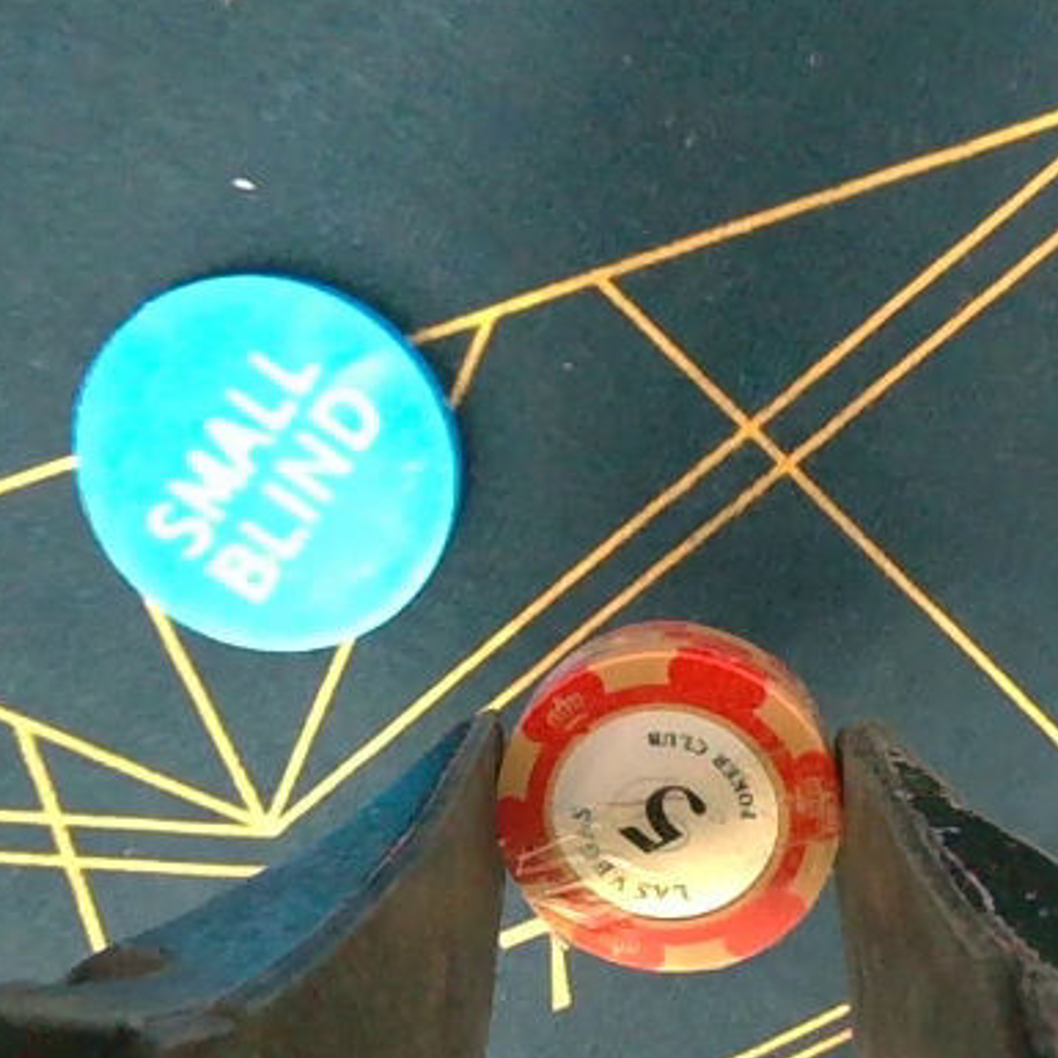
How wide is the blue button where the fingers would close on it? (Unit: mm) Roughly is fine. 50 mm
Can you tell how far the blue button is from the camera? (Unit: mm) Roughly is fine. 153 mm
